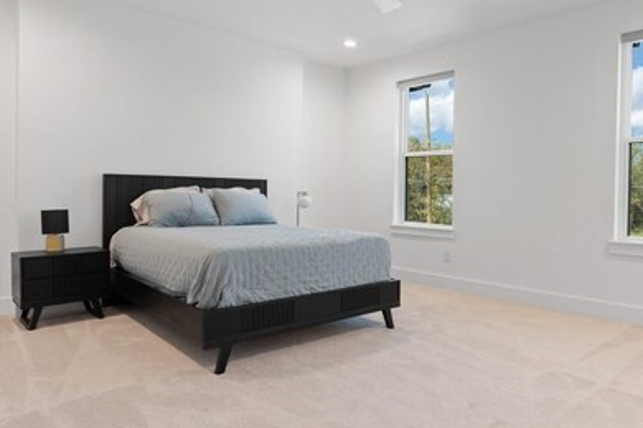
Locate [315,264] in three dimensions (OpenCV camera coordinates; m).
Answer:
(-0.02, 0.32, 3.16)

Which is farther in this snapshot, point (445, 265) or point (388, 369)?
point (445, 265)

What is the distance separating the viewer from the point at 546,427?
79.2 inches

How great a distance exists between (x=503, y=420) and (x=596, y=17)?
3.34m

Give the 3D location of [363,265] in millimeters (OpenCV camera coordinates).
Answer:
(313, 366, 3421)

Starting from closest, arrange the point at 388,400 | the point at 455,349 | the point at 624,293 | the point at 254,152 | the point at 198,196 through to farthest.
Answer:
1. the point at 388,400
2. the point at 455,349
3. the point at 624,293
4. the point at 198,196
5. the point at 254,152

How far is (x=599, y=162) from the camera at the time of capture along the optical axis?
3.72 metres

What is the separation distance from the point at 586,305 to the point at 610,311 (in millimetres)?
199

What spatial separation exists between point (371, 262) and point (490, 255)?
5.56 feet

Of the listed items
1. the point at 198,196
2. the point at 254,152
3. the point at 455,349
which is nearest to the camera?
the point at 455,349

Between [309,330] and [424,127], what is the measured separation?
2907 millimetres

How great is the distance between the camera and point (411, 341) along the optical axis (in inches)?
128

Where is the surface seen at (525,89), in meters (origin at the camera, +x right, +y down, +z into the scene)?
(1.89, -1.15, 4.23)

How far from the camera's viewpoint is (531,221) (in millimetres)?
4213

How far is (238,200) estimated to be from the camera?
4.41 metres

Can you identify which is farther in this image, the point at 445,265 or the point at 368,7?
the point at 445,265

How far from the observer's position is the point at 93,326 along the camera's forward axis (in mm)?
3785

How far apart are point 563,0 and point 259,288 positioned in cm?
328

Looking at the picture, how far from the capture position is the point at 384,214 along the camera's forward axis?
5.73 meters

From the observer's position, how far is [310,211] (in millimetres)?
6051

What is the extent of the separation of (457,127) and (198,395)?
3.63 m

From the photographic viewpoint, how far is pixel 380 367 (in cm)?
279

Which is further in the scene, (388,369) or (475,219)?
(475,219)
